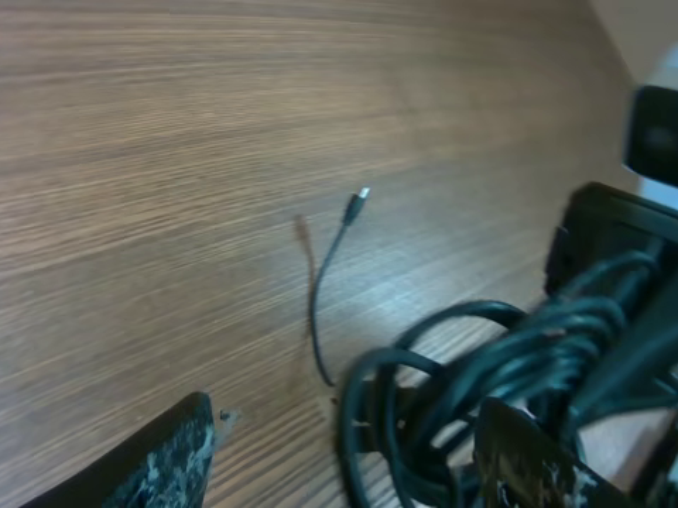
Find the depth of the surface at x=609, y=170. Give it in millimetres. 590 mm.
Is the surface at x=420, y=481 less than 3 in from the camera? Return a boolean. False
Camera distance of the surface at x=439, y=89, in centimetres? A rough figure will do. 46 cm.
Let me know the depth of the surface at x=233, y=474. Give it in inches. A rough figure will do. 10 in.
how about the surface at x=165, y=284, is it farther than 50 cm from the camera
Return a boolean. False
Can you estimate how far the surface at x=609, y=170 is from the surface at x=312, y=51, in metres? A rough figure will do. 0.44 m.
